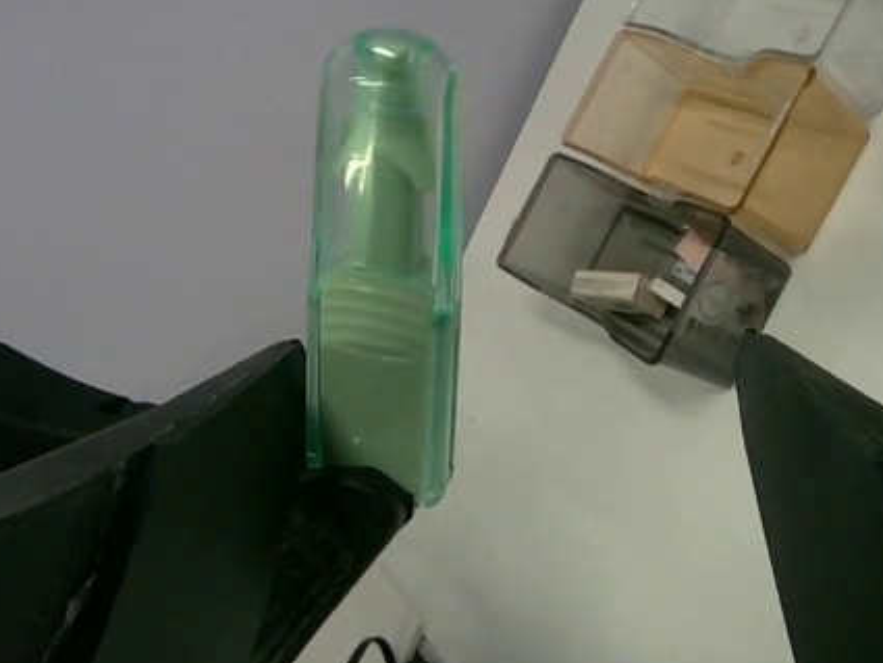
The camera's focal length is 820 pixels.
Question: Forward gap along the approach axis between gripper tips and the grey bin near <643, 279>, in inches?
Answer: approx. 8 inches

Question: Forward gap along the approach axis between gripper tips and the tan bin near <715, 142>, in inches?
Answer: approx. 11 inches

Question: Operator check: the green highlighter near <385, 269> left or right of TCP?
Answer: left

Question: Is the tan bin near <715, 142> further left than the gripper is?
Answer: nope

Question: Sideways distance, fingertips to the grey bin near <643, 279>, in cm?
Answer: 6 centimeters to the right

